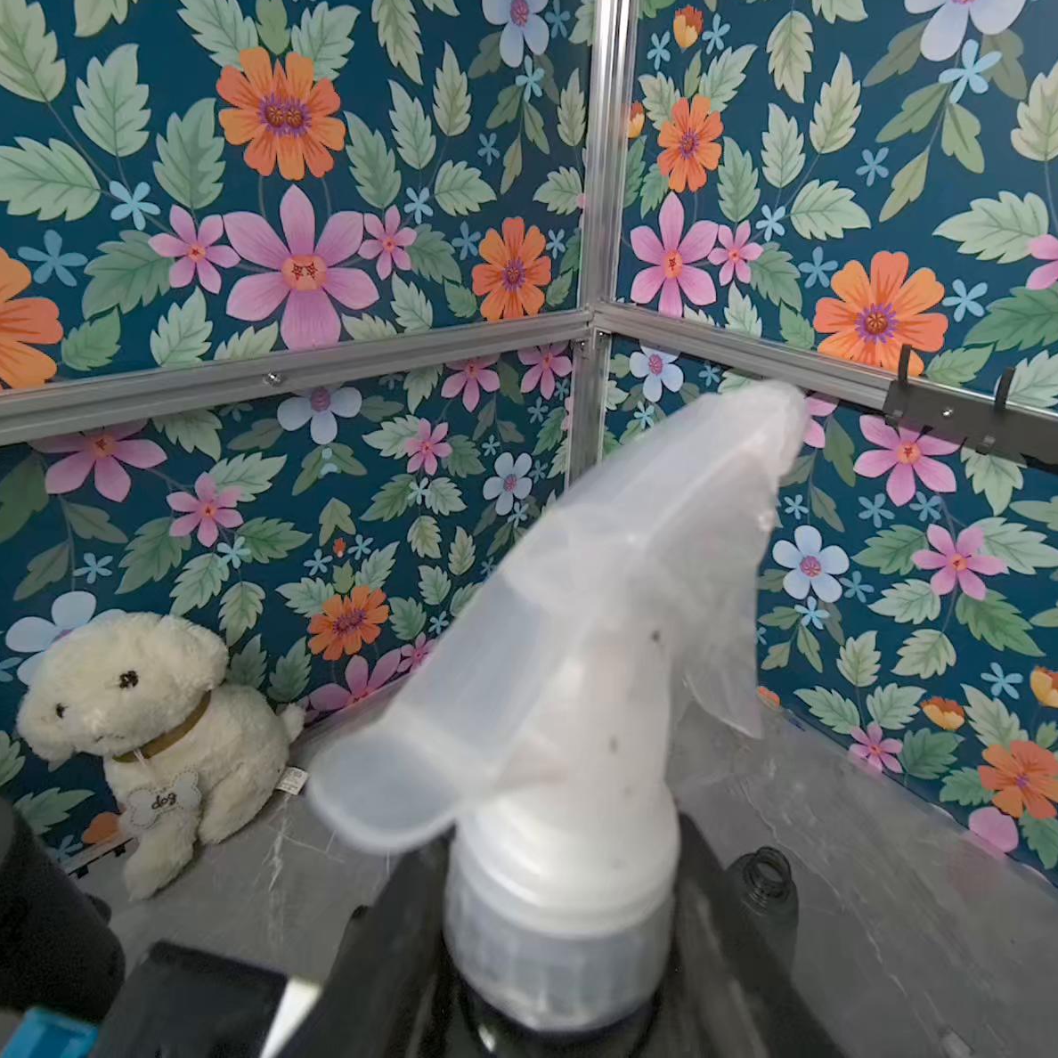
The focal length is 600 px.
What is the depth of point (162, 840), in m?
0.53
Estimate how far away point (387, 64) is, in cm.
53.6
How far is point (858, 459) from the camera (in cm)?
62.2
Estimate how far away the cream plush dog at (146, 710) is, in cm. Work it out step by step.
True size ≈ 22.3 cm
Edges: (83, 626), (236, 830)
Size in pixels = √((236 - 83)² + (830 - 626)²) = 255 px
Distance from the camera = focal length · true size / size in pixels = 600 · 22.3 / 255 = 52.5 cm
